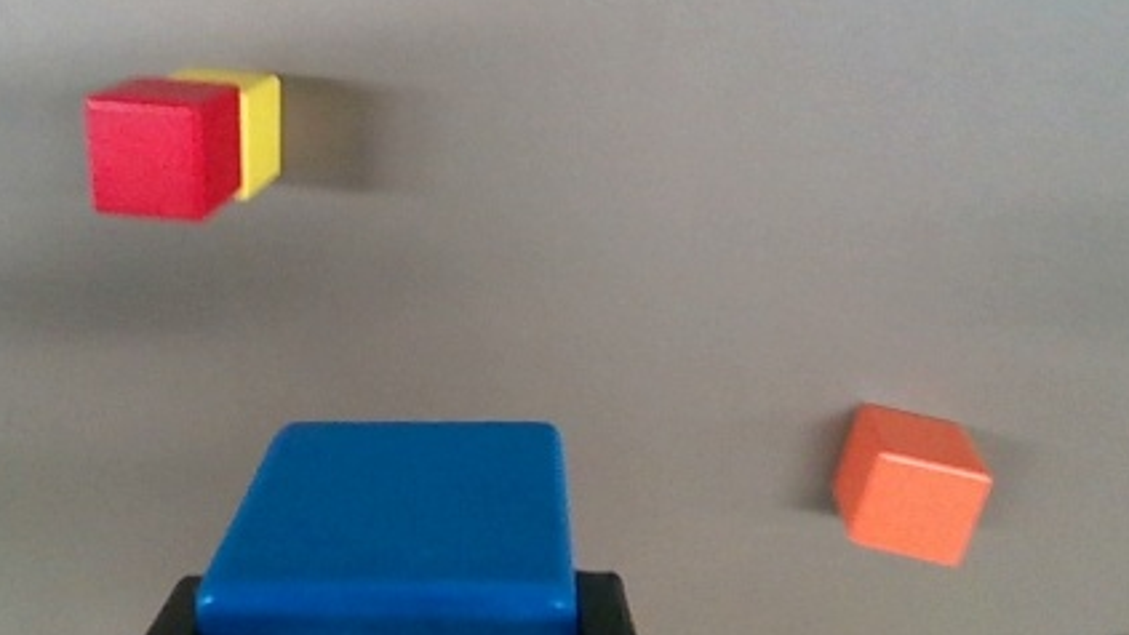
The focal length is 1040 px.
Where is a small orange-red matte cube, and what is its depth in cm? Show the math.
Position in the image: (911, 484)
Opposite edges: (894, 553), (928, 418)
Apparent span = √((928 − 894)² + (553 − 418)²) = 139 px
Physical span ≈ 6.6 cm
Depth = focal length × physical span / apparent span = 1040 × 6.6 / 139 = 49.4 cm
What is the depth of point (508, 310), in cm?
51.8
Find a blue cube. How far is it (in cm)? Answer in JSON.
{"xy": [385, 601], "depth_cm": 12.9}
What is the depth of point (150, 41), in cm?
50.1
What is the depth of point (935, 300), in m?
0.482
